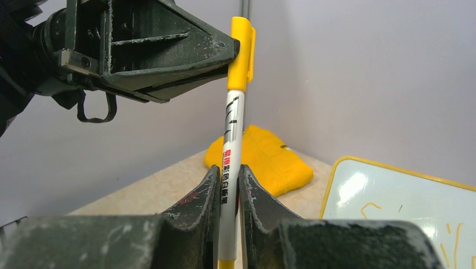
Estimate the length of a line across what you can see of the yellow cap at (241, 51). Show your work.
Physical span: about 4.1 cm
Opposite edges: (239, 89), (244, 18)
Span in pixels = sqrt((244 - 239)^2 + (89 - 18)^2) = 71 px
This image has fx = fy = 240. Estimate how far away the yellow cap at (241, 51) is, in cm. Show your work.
Distance from the camera = focal length * physical span / span in pixels = 240 * 4.1 / 71 = 13.9 cm
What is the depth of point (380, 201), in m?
0.36
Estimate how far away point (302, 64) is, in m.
0.77
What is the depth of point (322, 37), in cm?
70.4
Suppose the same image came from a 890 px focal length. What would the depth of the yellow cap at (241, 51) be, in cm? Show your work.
Distance from the camera = focal length * physical span / span in pixels = 890 * 4.1 / 71 = 51.4 cm
